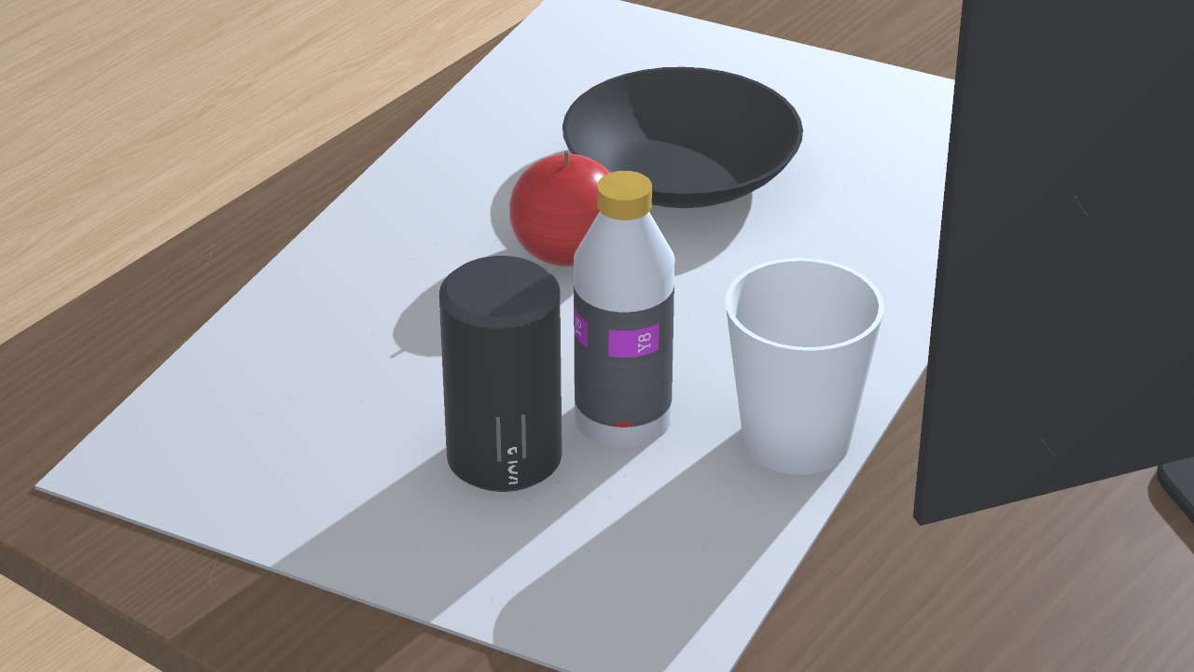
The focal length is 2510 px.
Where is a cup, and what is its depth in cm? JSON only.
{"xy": [797, 383], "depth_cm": 138.0}
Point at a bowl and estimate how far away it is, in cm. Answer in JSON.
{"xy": [687, 133], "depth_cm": 171.8}
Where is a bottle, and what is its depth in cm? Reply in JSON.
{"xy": [623, 318], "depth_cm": 139.6}
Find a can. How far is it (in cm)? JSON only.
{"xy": [502, 372], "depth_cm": 136.4}
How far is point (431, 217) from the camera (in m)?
1.644
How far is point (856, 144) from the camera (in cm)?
171.6
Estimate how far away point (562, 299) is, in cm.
156.9
